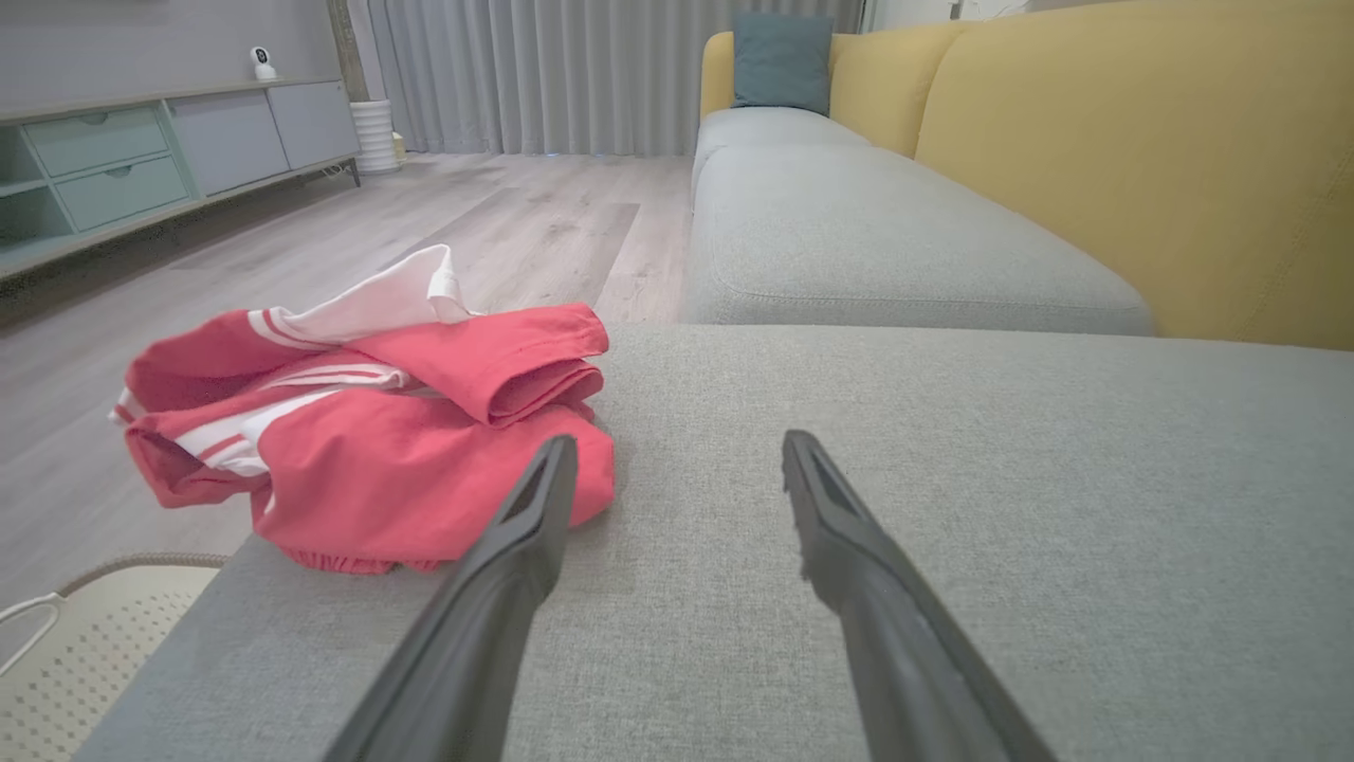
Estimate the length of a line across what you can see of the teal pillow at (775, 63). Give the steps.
Actual span ≈ 43.2 cm
Opposite edges: (734, 61), (827, 66)
Span in the image = √((827 − 734)² + (66 − 61)²) = 93 px
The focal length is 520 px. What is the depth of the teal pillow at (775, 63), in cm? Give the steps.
Distance = focal length × actual span / span in the image = 520 × 43.2 / 93 = 241.5 cm
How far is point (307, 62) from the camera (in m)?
2.566
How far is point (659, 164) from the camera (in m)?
3.119
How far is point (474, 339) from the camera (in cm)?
23.9
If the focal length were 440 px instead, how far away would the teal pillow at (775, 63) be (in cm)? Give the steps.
Distance = focal length × actual span / span in the image = 440 × 43.2 / 93 = 204.4 cm
